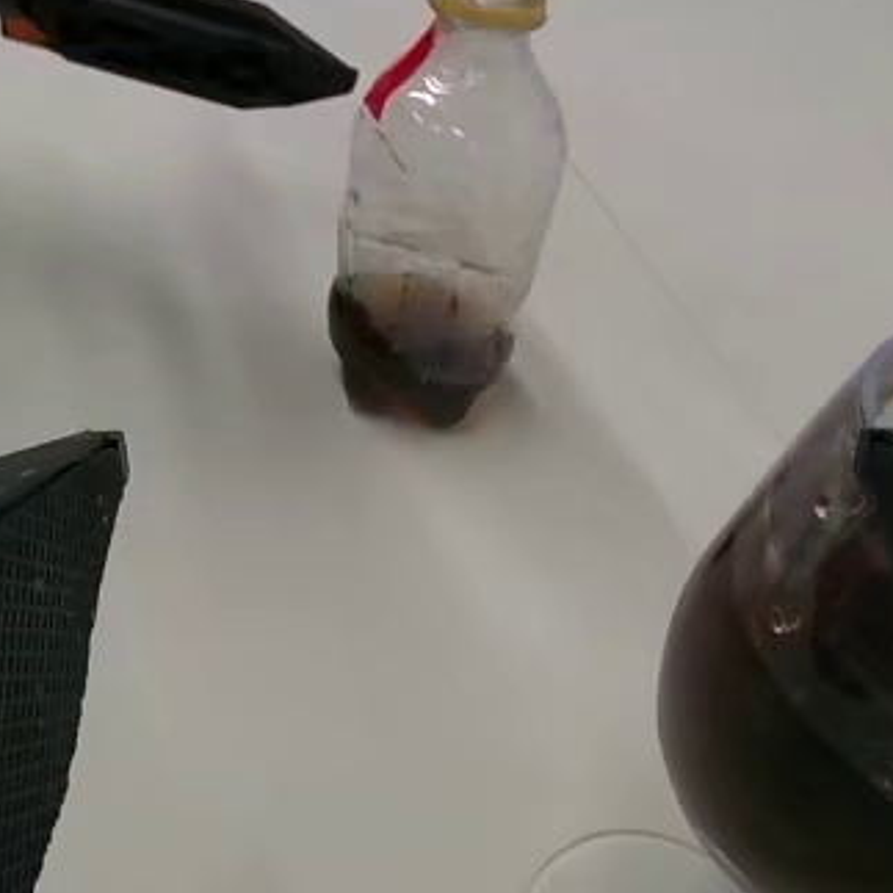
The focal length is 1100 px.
1. In OpenGL-style texture coordinates with v = 0 at the bottom of the image, which has the greater v, the bottle located at x=457, y=153 or the drink?
[A] the bottle [B] the drink
A
2. If the image were displayed upside down on a monitor, which of the drink or the bottle located at x=457, y=153 would a viewer see further up the screen?
[A] the drink [B] the bottle
A
